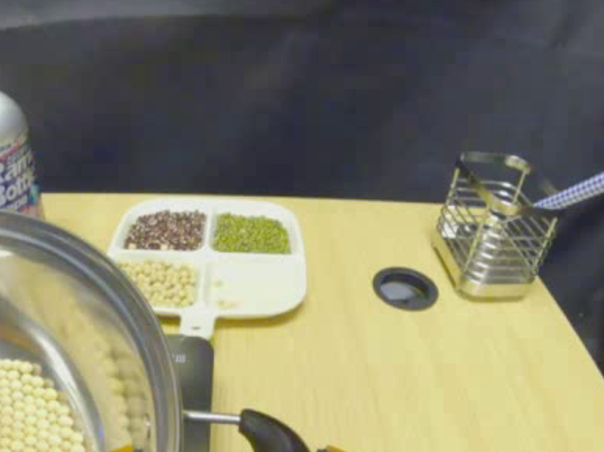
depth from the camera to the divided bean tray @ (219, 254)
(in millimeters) Approximately 402 mm.
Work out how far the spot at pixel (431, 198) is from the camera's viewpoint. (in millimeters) Close to 677 mm.
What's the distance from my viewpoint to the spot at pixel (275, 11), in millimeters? Estimated at 527 mm.
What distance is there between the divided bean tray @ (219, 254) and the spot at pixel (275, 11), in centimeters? 33.1 cm or so.
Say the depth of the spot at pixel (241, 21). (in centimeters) It's 53.0 cm away.
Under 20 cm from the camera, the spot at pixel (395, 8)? no
